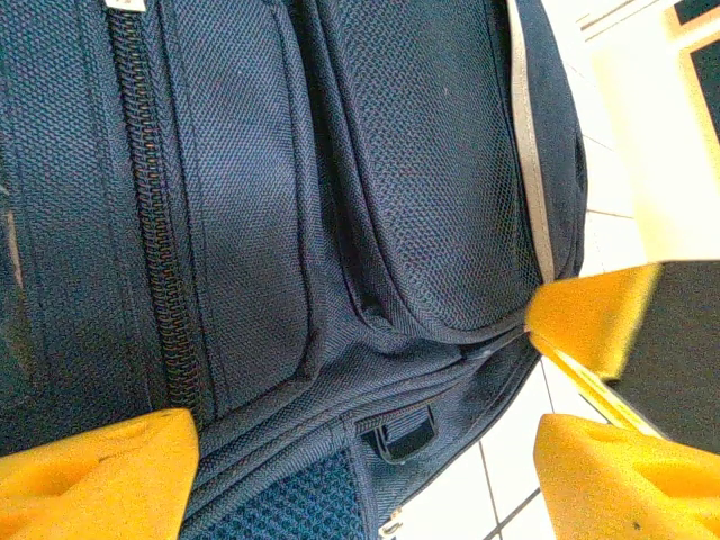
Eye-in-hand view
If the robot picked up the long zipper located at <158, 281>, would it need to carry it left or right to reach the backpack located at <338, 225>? Right
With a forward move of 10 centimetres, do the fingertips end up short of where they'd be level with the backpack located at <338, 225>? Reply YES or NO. NO
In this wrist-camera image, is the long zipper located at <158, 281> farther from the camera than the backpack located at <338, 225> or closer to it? Closer
